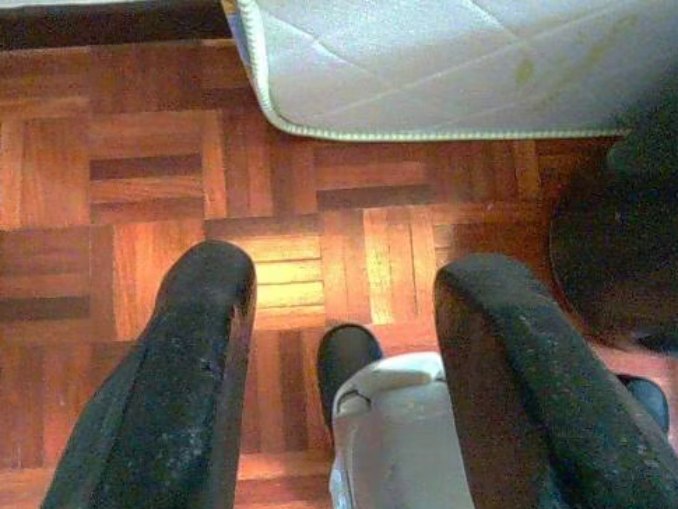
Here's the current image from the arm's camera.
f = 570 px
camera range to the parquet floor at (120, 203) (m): 0.622
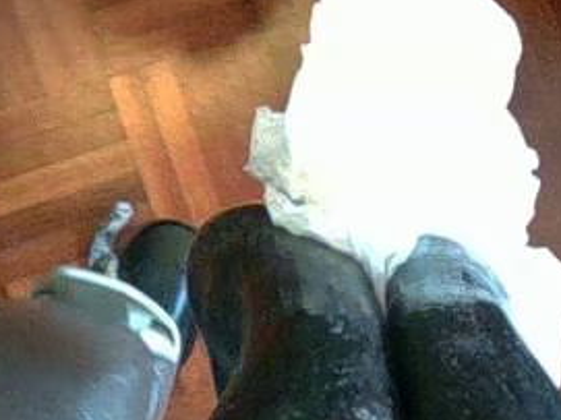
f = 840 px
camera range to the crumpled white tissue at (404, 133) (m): 0.090
